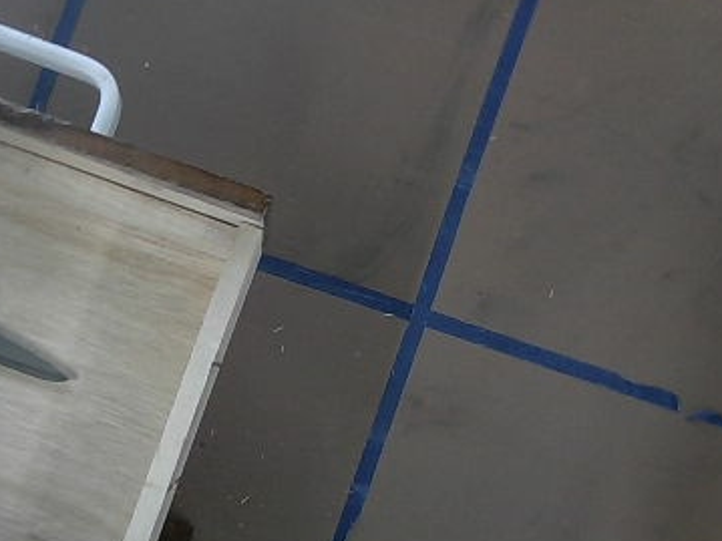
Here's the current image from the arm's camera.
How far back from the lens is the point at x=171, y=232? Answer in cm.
approx. 38.3 centimetres
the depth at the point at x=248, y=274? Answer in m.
approx. 0.370 metres
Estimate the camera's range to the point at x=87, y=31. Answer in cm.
approx. 52.7 centimetres
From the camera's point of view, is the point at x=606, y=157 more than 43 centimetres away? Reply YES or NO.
YES
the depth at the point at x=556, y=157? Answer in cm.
approx. 54.5 centimetres
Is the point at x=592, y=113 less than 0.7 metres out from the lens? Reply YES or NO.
YES
